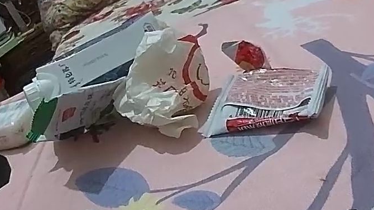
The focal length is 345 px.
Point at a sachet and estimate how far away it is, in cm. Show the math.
Position in the image: (271, 102)
Edges: (213, 106), (329, 87)
Apparent span = √((329 − 213)² + (106 − 87)²) = 118 px
Real span ≈ 8.6 cm
Depth = focal length × real span ÷ apparent span = 345 × 8.6 ÷ 118 = 25.1 cm
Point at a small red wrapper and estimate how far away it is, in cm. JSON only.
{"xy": [249, 53], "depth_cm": 26.9}
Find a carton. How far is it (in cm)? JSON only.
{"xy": [87, 91], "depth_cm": 24.6}
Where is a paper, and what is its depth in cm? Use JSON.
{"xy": [168, 85], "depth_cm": 25.4}
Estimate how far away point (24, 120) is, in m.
0.331
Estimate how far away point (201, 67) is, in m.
0.265
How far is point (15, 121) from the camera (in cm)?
32.4
